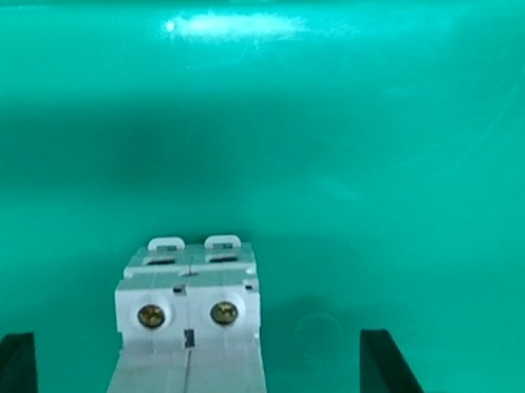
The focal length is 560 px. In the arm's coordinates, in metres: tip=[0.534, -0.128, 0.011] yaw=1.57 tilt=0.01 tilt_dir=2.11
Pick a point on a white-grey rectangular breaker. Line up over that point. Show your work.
White-grey rectangular breaker: pixel (185, 369)
Going straight down, the gripper lands at: (197, 341)
Error right in the image ≈ -0.002 m
Error up in the image ≈ 0.008 m (as if seen from straight overhead; perspective puts the point's pixel below the landing spot)
Image right, in the arm's axes = (cos(yaw), sin(yaw)) = (cos(1.57), sin(1.57)) = (0.001, 1.000)
Image up, in the arm's axes = (-sin(yaw), cos(yaw)) = (-1.000, 0.001)
Move = error right × image right + error up × image up = -0.002 × (0.001, 1.000) + 0.008 × (-1.000, 0.001) = (-0.008, -0.002) m
New position = tip + move = (0.534, -0.128) + (-0.008, -0.002) = (0.526, -0.130) m
Distance to move = √((-0.008)² + (-0.002)²) = 0.008 m
Lined up to begin with (within 0.02 m)? 0.008 < 0.02, so yes
